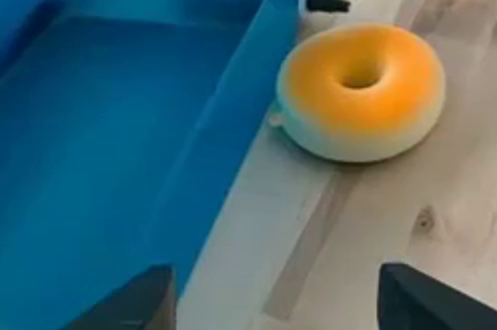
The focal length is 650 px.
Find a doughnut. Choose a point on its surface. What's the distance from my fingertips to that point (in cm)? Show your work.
Where the fingertips would meet: at (282, 287), depth ≈ 11.0 cm
Doughnut: at (361, 77), depth ≈ 32.1 cm
Forward = object depth - fingertip depth = 32.1 - 11.0 = 21.1 cm
Right of the fingertips ≈ 5.9 cm
Down from the fingertips ≈ -6.7 cm
Straight-line distance = sqrt(forward^2 + right^2 + down^2) = sqrt(21.1^2 + 5.9^2 + (-6.7)^2) = 22.9 cm
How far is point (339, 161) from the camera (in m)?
0.313
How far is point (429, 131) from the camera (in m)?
0.318
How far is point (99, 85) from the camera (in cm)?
38.1
